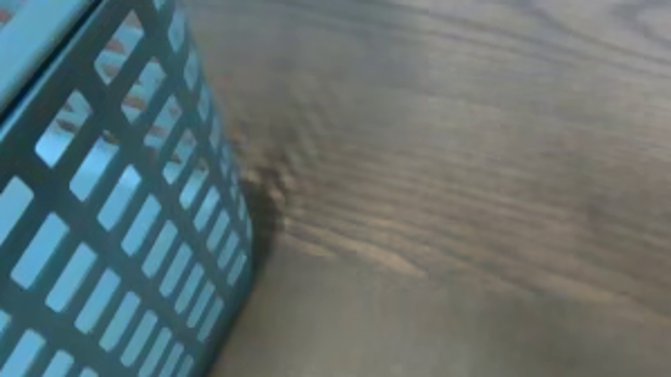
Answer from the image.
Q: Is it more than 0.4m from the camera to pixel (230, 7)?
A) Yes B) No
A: A
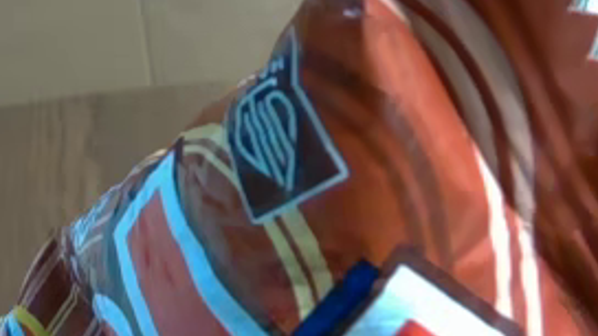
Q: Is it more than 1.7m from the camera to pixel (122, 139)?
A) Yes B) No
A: B
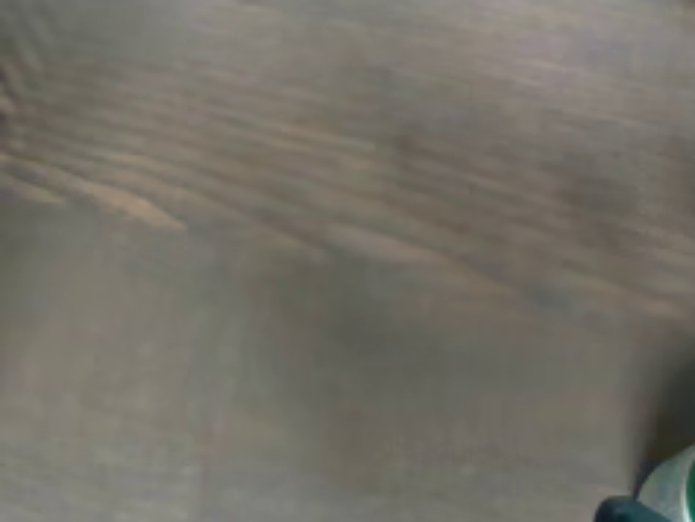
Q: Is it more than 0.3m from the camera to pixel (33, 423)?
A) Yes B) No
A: A
